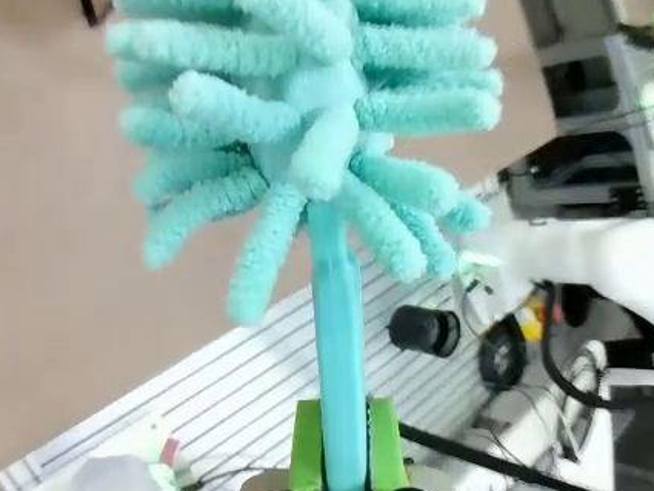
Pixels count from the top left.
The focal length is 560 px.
- Taking depth into account, what's the distance between the spot at [571, 103] and the spot at [331, 317]?
- Roughly 2.834 m.
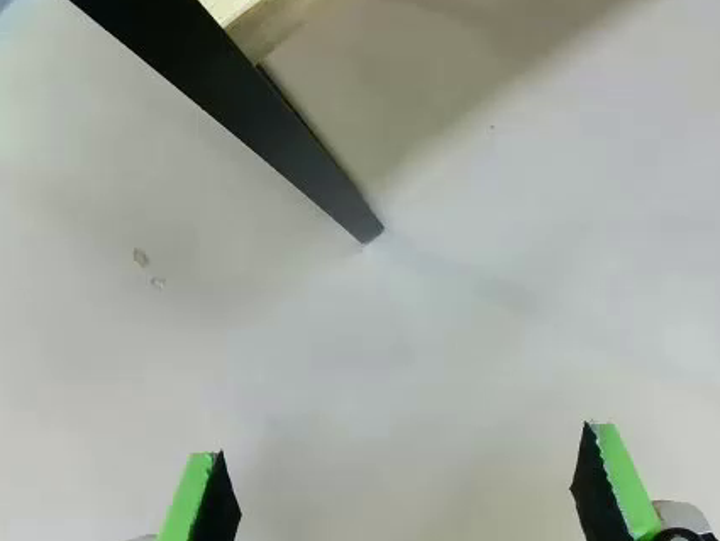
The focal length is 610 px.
- Taking depth into account, what's the distance between the spot at [253, 314] and the spot at [82, 141]?
- Roughly 0.122 m.
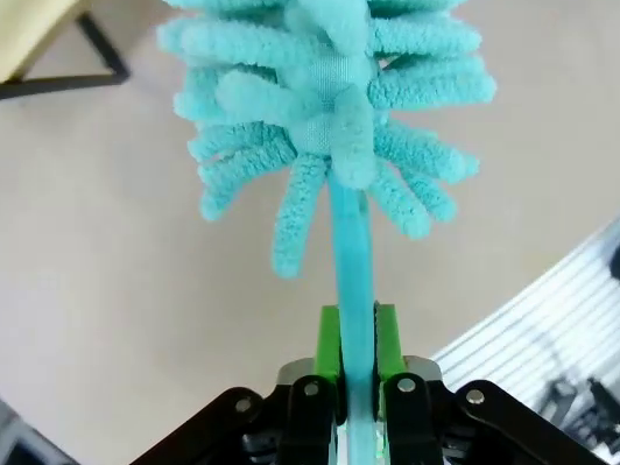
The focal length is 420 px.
- Taking depth into account, what's the distance between the spot at [132, 74] and the spot at [230, 378]?
- Roughly 0.292 m.
